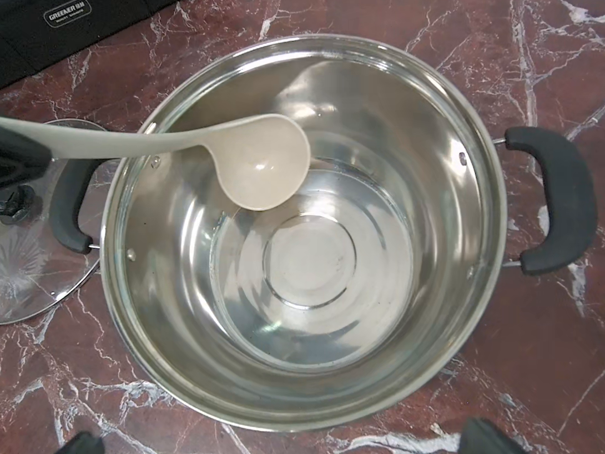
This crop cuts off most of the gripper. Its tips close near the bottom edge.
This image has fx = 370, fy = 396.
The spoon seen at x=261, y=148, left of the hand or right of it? left
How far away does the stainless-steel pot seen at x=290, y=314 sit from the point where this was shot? 0.331 m
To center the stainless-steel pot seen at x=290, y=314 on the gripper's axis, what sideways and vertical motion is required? 0.008 m to the right, 0.126 m down
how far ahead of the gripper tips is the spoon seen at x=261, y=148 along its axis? 0.262 m
